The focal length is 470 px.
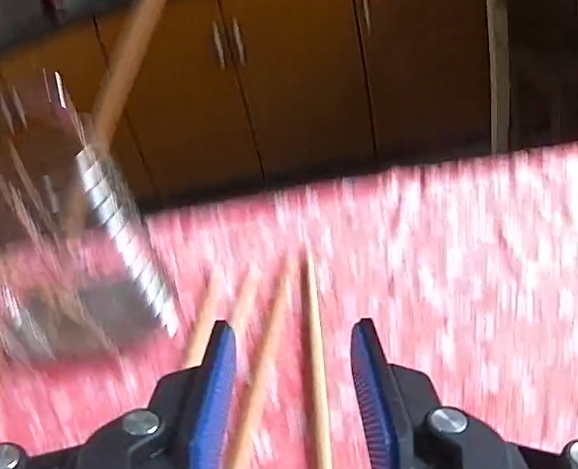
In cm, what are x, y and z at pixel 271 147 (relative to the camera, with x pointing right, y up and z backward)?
(-5.5, 27.9, -149.0)

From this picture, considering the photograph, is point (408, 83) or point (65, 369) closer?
point (65, 369)

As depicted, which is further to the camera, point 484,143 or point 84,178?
point 484,143

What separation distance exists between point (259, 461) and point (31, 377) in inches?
7.40

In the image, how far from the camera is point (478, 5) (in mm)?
1202

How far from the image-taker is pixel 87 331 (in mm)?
283

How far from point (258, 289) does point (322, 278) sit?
0.150ft

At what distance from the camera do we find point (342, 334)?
281 mm

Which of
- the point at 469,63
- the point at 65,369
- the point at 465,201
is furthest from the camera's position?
the point at 469,63

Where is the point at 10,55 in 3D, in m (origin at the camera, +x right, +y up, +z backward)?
(-0.879, 0.554, -1.204)

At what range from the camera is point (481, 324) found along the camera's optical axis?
26.3 cm

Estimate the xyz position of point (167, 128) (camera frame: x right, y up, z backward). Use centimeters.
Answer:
(-38.3, 33.4, -141.4)

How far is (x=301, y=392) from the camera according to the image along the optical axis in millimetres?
253

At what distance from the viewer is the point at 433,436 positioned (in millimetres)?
75

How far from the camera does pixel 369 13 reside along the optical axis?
1.22m

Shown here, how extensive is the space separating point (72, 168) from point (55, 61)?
1273mm

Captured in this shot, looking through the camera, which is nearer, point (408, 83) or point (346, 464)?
point (346, 464)

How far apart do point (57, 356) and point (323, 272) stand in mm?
199

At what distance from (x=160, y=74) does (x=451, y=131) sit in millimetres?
956

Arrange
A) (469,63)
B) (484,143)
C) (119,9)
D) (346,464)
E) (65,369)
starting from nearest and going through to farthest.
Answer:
(346,464), (65,369), (119,9), (469,63), (484,143)

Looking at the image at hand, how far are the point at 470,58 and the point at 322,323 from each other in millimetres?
1306

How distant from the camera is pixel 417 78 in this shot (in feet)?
4.46

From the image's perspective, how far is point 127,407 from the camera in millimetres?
263
